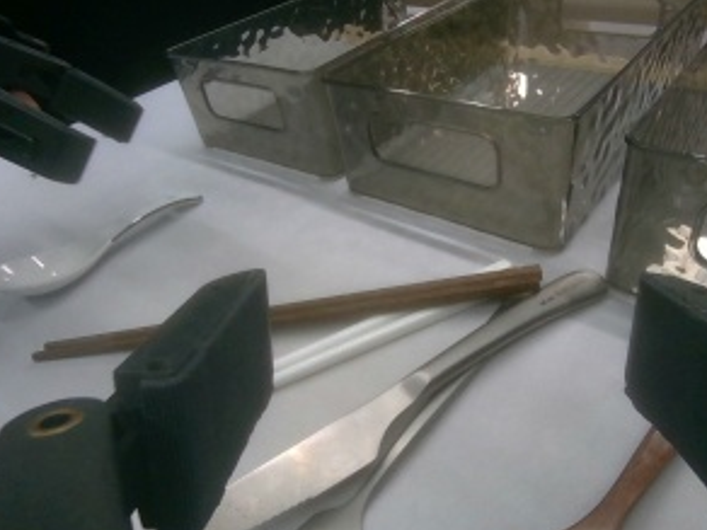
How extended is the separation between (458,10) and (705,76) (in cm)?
20.1

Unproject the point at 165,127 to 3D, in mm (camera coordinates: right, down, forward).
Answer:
(-167, -124, 490)

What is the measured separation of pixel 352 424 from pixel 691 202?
158mm

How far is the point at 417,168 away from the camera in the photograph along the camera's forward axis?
299 mm

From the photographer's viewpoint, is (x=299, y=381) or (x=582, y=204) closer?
(x=299, y=381)

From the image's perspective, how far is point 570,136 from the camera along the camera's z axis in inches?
8.88

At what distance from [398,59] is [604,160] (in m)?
0.17

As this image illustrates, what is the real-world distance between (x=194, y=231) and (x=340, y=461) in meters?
0.20

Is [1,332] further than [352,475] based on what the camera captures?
Yes

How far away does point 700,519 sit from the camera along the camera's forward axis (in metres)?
0.16

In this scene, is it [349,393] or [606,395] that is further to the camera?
[349,393]

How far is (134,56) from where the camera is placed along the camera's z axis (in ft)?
2.19

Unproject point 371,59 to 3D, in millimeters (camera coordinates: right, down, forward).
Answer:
(13, -135, 346)

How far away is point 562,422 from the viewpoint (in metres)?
0.20

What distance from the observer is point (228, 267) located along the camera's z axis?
0.31 meters

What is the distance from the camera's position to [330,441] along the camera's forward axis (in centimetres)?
20.9

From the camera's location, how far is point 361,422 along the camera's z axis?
0.21 metres

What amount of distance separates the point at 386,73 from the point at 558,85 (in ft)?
0.55

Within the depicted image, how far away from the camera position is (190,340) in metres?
0.07

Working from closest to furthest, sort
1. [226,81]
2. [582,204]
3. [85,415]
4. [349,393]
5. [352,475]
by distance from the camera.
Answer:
[85,415], [352,475], [349,393], [582,204], [226,81]

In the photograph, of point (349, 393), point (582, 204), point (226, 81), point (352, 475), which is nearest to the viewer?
point (352, 475)

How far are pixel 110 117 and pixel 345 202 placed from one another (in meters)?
0.14

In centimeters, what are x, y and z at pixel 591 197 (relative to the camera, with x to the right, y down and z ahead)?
(13.0, -3.7, 27.7)
